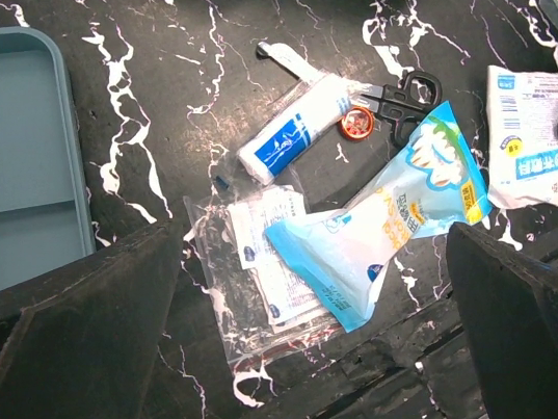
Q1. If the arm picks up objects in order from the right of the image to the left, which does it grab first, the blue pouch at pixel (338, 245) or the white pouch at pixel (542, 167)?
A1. The white pouch

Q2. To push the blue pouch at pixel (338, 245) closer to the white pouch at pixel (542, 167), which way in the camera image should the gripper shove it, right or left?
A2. Right

